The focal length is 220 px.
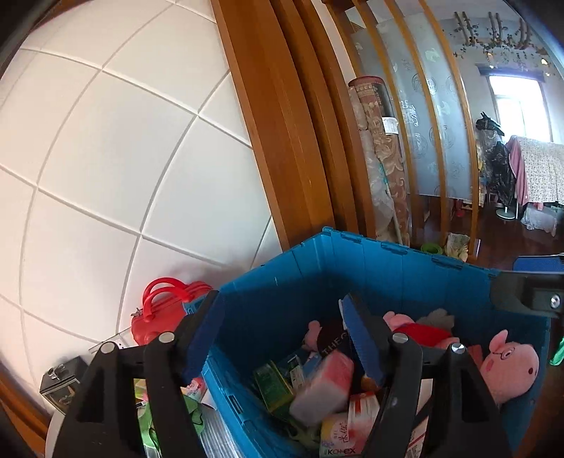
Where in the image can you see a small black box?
(60, 384)

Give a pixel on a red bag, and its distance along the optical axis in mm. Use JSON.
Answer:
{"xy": [162, 310], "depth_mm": 505}

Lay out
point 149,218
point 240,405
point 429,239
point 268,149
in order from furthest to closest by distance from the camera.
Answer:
point 429,239
point 268,149
point 149,218
point 240,405

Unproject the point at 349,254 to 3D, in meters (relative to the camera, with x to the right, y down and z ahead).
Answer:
(0.161, 0.037, 0.490)

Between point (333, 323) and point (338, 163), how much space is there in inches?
22.19

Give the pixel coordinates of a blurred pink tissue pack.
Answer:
[324, 384]

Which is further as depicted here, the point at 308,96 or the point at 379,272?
the point at 308,96

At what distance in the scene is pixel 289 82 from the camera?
0.581m

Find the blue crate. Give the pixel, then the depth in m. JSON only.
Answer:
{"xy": [282, 282], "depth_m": 0.511}

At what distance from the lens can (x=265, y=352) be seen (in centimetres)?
49.9

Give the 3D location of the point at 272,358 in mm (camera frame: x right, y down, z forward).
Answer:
(-22, 313, 507)

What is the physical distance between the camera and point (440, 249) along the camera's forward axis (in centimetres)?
102.9

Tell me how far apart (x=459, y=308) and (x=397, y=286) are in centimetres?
14.7

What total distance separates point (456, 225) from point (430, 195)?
0.418 metres

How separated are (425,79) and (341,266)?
1.121 meters

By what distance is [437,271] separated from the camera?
1.004 feet

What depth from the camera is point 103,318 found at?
19.10 inches

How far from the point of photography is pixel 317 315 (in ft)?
1.888

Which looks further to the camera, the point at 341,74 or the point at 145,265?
the point at 341,74

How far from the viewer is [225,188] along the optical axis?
68.6 cm

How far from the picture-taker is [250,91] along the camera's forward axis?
552 millimetres

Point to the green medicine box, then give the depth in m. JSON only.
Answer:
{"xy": [273, 384], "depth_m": 0.366}
